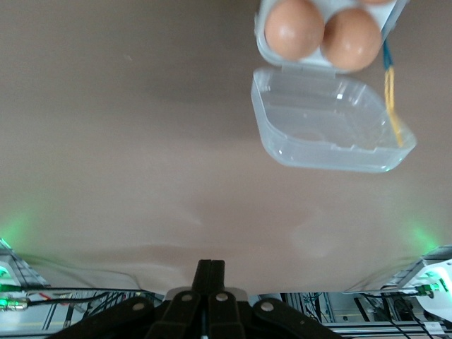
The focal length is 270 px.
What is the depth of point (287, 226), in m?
0.49
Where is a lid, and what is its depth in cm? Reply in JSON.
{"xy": [320, 118], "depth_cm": 29.4}
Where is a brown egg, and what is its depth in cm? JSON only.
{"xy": [294, 24], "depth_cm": 19.3}
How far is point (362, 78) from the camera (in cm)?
28.0
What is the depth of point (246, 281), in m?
0.67
